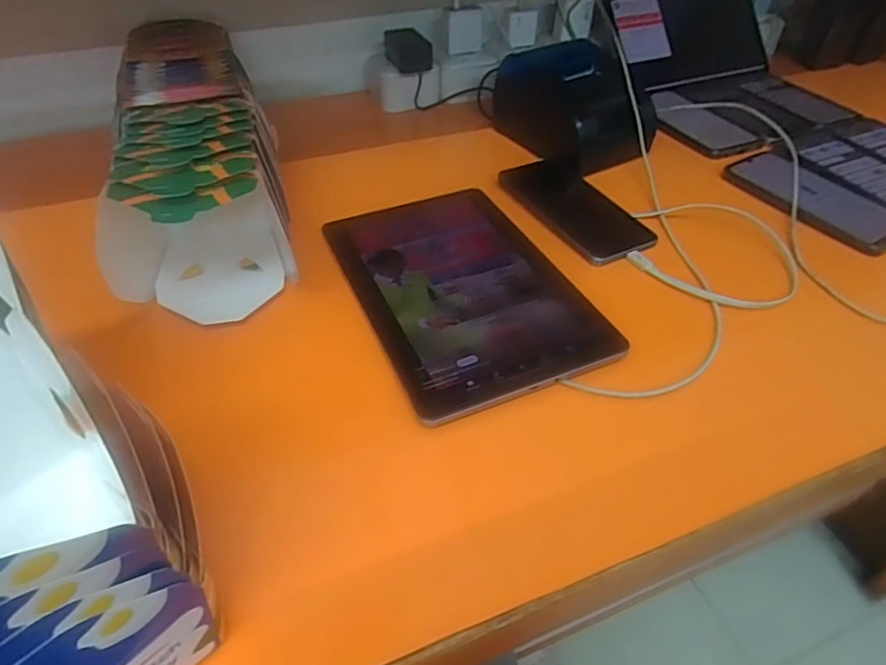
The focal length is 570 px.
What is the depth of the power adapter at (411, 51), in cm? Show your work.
Edges: (384, 50), (433, 50)
True size ≈ 6.1 cm
Apparent size = 433 - 384 = 49 px
Depth = focal length * true size / apparent size = 570 * 6.1 / 49 = 71.0 cm
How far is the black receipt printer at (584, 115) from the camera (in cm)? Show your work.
Edges: (492, 106), (654, 107)
True size ≈ 18.1 cm
Apparent size = sqrt((654 - 492)^2 + (107 - 106)^2) = 162 px
Depth = focal length * true size / apparent size = 570 * 18.1 / 162 = 63.7 cm
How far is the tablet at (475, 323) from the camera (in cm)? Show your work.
Edges: (422, 199), (523, 394)
True size ≈ 18.3 cm
Apparent size = sqrt((523 - 422)^2 + (394 - 199)^2) = 220 px
Depth = focal length * true size / apparent size = 570 * 18.3 / 220 = 47.4 cm
